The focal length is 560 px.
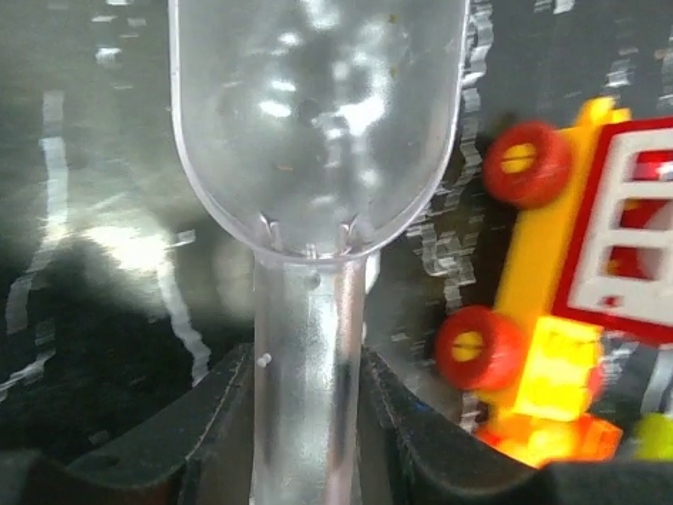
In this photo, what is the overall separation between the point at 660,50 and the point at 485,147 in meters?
0.111

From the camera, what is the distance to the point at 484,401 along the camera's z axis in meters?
0.201

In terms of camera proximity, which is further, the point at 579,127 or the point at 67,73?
the point at 579,127

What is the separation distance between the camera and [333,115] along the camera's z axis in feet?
0.414

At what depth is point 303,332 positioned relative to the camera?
0.122 meters

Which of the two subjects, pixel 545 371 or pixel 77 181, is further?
pixel 545 371

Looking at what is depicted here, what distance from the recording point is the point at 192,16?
124mm

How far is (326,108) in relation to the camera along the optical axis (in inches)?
4.95

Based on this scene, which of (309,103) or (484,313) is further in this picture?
(484,313)

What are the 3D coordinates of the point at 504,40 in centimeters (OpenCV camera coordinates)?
(5.5, -7.0, 19.1)

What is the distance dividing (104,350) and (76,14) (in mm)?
75

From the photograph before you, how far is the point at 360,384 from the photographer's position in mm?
112

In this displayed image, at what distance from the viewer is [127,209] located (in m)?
0.129

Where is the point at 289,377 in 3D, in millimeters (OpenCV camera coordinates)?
(-11, 28, 124)

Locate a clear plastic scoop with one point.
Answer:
(316,88)

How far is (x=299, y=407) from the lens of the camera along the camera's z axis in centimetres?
12.4

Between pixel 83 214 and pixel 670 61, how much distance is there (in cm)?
24.5

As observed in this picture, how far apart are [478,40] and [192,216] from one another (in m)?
0.111
